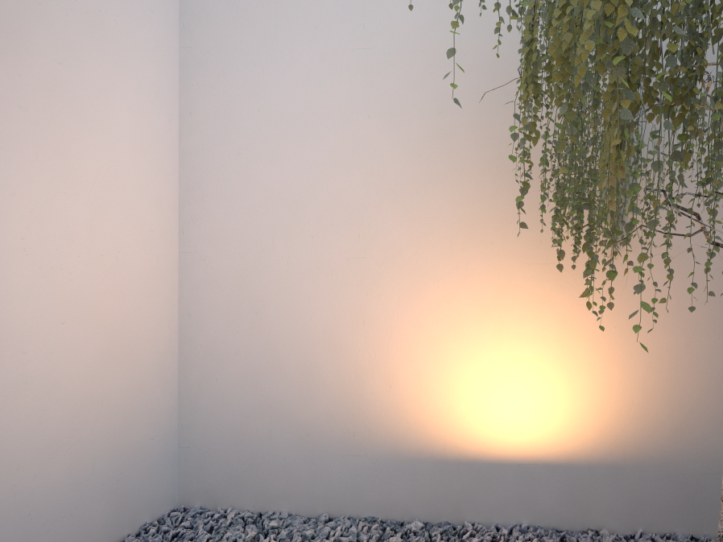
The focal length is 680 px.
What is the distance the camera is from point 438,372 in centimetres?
294

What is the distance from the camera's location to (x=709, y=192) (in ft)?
5.48

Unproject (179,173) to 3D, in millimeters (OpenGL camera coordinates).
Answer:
(-770, 415, -3308)

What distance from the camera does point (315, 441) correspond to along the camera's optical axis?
3120mm

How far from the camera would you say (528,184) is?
96.6 inches

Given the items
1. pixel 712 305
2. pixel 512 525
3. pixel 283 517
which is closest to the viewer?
pixel 712 305

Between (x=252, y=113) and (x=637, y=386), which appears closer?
(x=637, y=386)

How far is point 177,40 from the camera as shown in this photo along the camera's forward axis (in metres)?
3.29

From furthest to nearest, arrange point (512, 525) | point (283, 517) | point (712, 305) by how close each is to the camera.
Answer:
point (283, 517), point (512, 525), point (712, 305)

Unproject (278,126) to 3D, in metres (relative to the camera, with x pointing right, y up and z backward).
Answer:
(-0.34, 0.62, -3.16)

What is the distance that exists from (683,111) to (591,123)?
0.29 meters

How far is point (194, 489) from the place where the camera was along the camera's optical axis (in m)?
3.30

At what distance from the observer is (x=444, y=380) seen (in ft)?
9.61

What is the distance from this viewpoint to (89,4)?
2.80 meters

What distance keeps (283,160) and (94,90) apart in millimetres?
708

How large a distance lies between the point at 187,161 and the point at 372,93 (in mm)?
870

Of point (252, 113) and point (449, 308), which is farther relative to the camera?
point (252, 113)

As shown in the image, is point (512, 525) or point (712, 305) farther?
point (512, 525)

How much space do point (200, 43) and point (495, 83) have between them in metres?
1.29

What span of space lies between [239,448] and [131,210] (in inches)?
43.8

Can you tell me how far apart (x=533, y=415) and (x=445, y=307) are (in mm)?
611

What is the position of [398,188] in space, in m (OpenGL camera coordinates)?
(0.16, 0.35, -2.99)

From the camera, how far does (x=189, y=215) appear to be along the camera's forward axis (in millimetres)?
3294
